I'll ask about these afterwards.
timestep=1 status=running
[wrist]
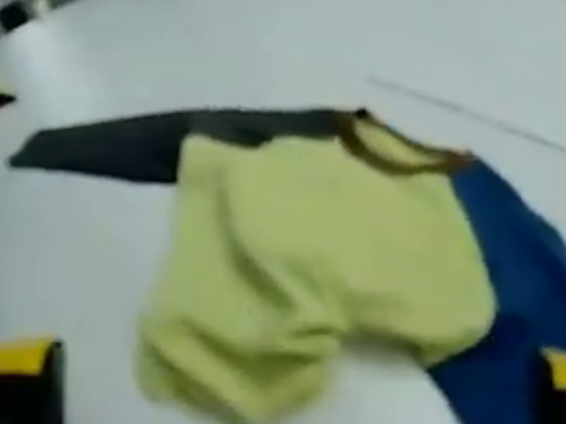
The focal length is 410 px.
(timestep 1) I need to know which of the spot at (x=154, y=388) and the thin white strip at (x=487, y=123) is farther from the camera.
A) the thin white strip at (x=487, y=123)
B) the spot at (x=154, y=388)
A) the thin white strip at (x=487, y=123)

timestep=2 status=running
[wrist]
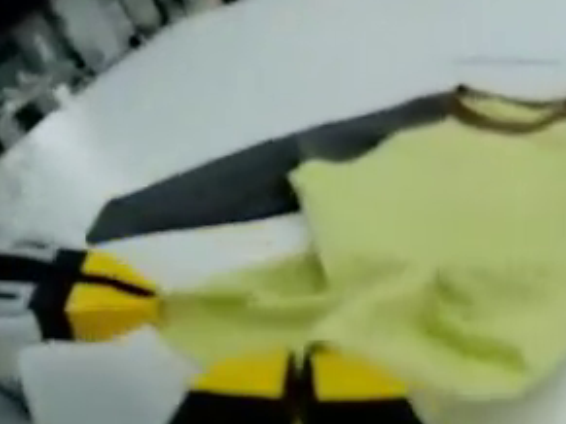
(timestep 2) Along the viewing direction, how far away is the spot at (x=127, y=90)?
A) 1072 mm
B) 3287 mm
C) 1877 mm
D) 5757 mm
A) 1072 mm

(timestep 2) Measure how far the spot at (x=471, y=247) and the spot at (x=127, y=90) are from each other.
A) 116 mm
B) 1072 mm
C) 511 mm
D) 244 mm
B) 1072 mm

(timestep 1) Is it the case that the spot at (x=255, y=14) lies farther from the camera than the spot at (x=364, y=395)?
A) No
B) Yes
B) Yes

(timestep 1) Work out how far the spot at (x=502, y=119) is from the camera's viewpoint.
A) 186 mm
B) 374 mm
B) 374 mm

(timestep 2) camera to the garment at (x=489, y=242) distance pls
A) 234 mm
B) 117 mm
A) 234 mm

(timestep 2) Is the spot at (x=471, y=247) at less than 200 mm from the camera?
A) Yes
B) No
B) No

